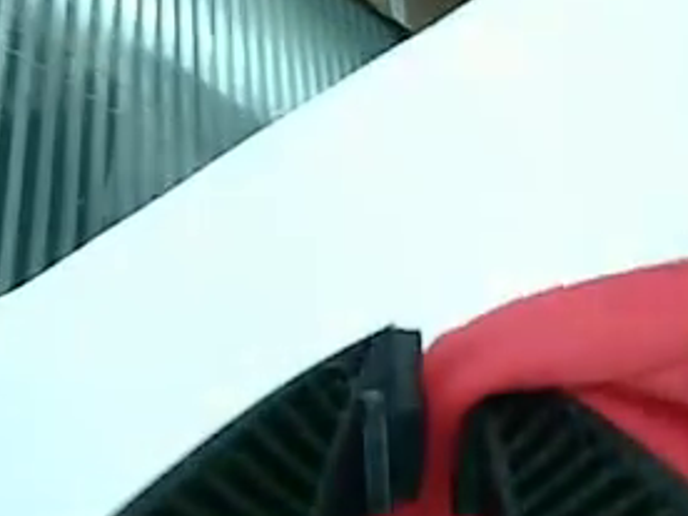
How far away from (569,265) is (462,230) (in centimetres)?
5.2

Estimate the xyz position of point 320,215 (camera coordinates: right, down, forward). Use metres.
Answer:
(-0.010, -0.017, 0.464)

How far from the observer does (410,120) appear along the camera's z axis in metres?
0.452

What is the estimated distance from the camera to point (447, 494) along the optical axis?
0.133 metres

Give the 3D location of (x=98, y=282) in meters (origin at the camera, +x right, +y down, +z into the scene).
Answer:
(-0.113, 0.011, 0.546)

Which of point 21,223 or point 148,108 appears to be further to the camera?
point 148,108

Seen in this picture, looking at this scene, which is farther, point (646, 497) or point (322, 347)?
point (322, 347)

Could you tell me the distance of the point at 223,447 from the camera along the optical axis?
0.113m

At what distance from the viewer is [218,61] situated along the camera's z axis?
113.1 cm

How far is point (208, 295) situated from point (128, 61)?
23.15 inches

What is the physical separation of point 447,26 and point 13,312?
26.6 centimetres

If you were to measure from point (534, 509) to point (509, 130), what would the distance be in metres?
0.322

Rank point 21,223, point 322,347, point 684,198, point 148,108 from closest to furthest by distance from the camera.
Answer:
1. point 684,198
2. point 322,347
3. point 21,223
4. point 148,108

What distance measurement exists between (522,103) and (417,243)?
6.6cm

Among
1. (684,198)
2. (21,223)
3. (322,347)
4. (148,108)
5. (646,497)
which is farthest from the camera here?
(148,108)

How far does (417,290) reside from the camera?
41.3 centimetres

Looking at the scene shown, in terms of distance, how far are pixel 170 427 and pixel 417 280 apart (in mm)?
126

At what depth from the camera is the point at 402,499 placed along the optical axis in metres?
0.131

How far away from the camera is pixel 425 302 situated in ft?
1.339

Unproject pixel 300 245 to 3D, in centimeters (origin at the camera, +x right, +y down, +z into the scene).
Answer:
(-1.8, -0.5, 46.4)

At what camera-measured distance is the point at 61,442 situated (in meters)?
0.514

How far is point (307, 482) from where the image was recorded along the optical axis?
10.9 centimetres
